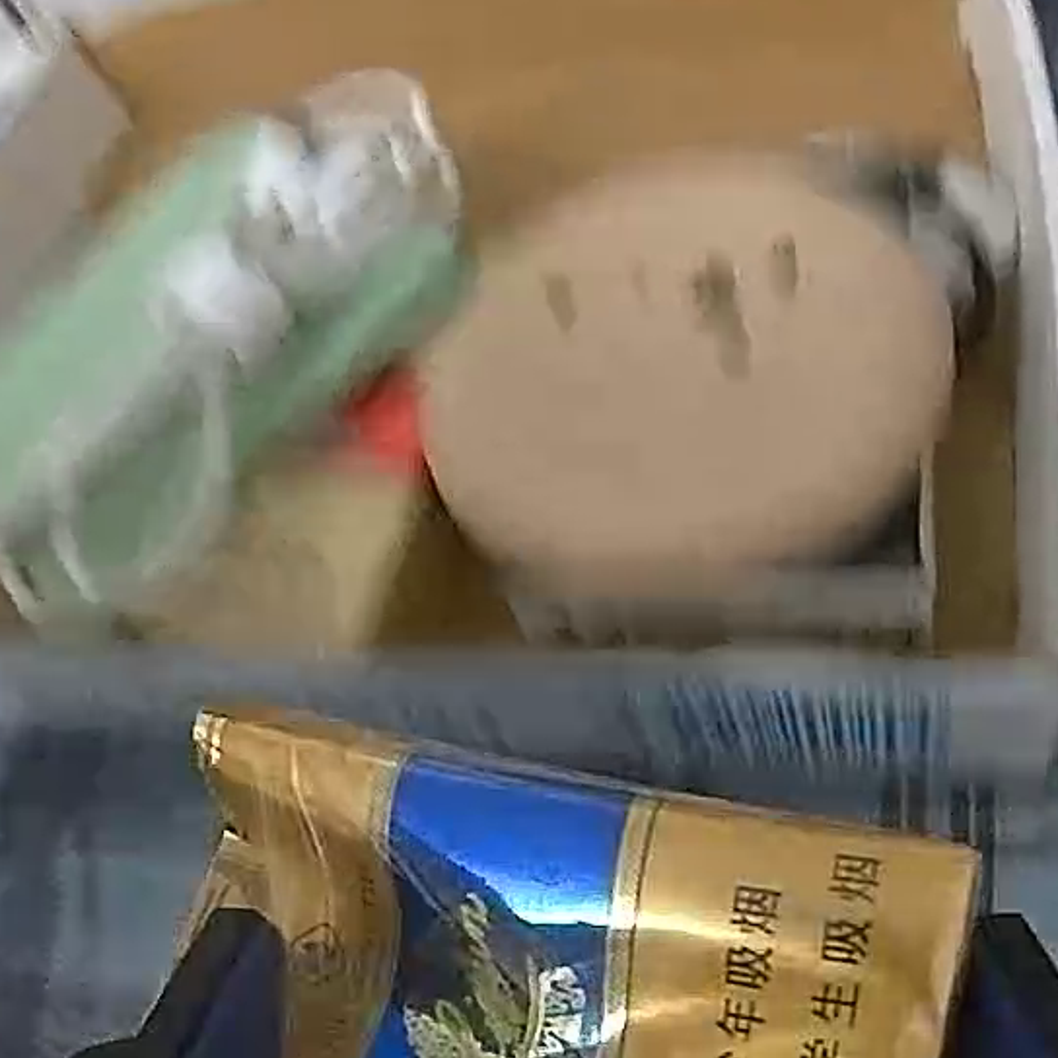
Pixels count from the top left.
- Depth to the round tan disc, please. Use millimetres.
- 170 millimetres
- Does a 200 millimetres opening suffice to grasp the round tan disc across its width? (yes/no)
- Yes
